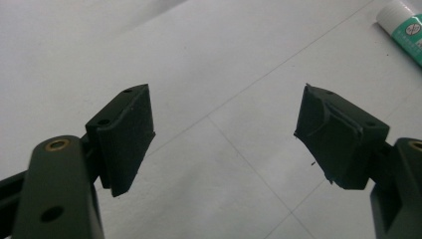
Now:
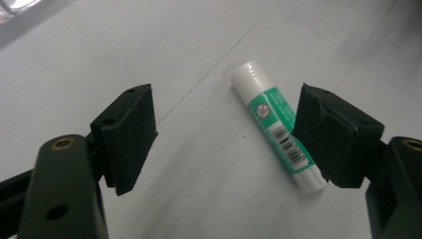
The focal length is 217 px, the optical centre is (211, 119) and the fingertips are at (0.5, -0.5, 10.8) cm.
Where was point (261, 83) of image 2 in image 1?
[412, 10]
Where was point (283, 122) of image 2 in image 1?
out of view
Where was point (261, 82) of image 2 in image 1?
[412, 9]
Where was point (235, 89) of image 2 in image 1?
[379, 23]
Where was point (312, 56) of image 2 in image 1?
out of view
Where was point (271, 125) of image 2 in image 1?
[421, 39]
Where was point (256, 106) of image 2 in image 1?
[405, 27]
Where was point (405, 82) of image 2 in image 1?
out of view
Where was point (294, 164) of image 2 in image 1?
out of view
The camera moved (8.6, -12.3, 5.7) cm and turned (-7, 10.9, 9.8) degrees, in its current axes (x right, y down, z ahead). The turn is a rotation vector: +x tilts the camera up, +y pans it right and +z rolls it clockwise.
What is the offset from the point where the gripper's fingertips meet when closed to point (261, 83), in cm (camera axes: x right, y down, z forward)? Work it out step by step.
Match in image 1: (412, 10)
Lens distortion: small
With the camera's turn undone = (412, 10) rotated by (7, -10.9, -9.8) degrees = (337, -36)
Shift in y = -36 - 83 = -119 px
Pixels from centre = -36 - 119 = -155 px
Depth = (focal length * move down - pixels from centre * move ahead) / shift = (217 * (-12.3) - (-155) * 5.7) / (-119) = (-2669.1 - (-883.5)) / (-119) = -1785.6 / (-119) = 15.0 cm
Right of the camera = (x - centre x) * depth / focal length = (261 - 211) * 15.0 / 217 = 3.5 cm
Down from the camera = (y - centre y) * depth / focal length = (83 - 119) * 15.0 / 217 = -2.5 cm
Offset = (right, down, depth) - fingertips = (3.5, -2.5, 15.0) - (0.5, -0.5, 10.8) = (3.0, -2.0, 4.2) cm
Between the fingers? no
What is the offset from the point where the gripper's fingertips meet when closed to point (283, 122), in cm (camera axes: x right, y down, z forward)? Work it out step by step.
Match in image 1: out of view, so can't triangulate
Depth by eye ~ 14.2 cm
Right of the camera = (x - centre x) * depth / focal length = (283 - 211) * 14.2 / 217 = 4.7 cm
Down from the camera = (y - centre y) * depth / focal length = (122 - 119) * 14.2 / 217 = 0.2 cm
Offset = (right, down, depth) - fingertips = (4.7, 0.2, 14.2) - (0.5, -0.5, 10.8) = (4.2, 0.7, 3.4) cm
Between the fingers? no
